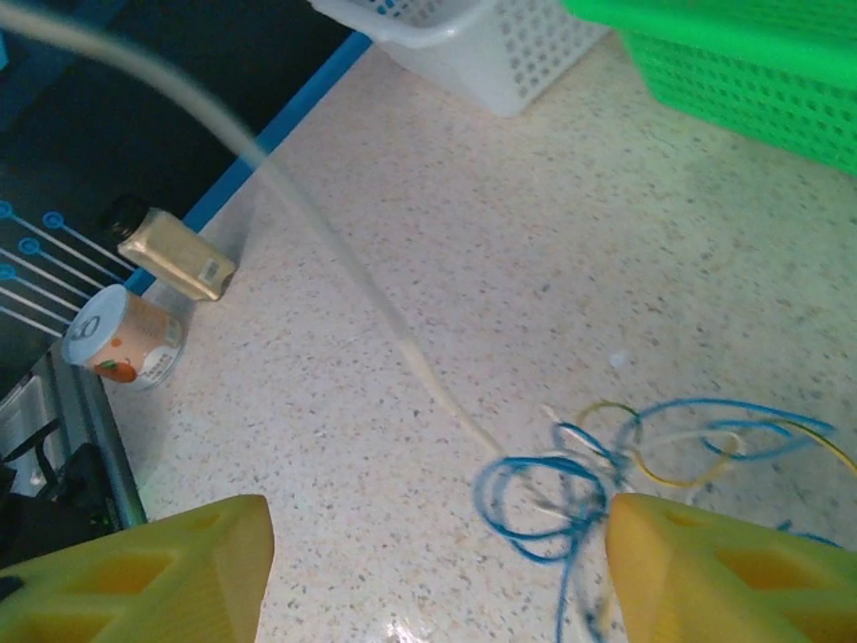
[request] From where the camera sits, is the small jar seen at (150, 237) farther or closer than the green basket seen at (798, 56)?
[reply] farther
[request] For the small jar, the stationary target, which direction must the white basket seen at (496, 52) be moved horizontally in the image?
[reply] left
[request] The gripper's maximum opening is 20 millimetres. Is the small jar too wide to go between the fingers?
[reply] Yes.
